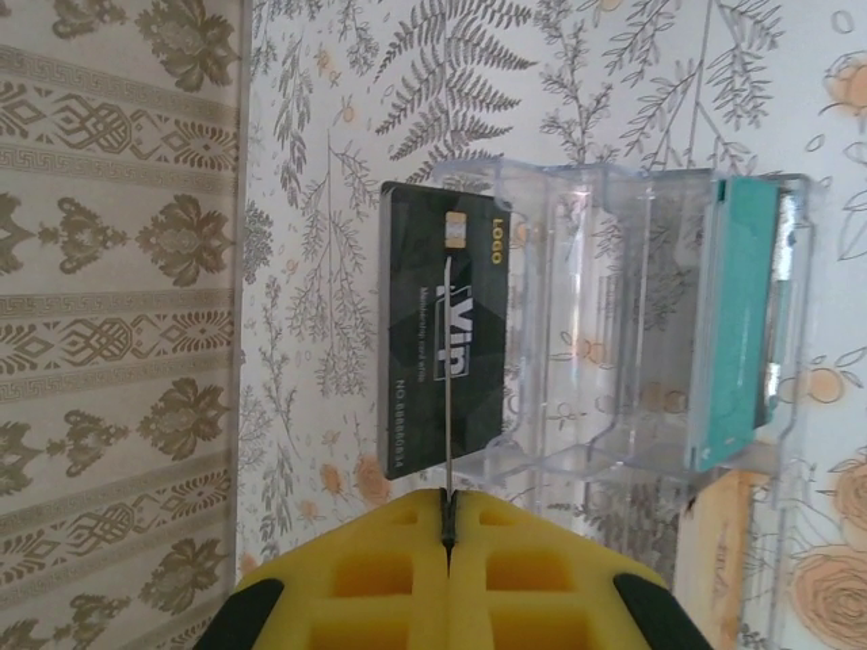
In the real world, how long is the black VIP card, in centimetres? approximately 8.5 cm
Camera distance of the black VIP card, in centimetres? approximately 15.8 cm
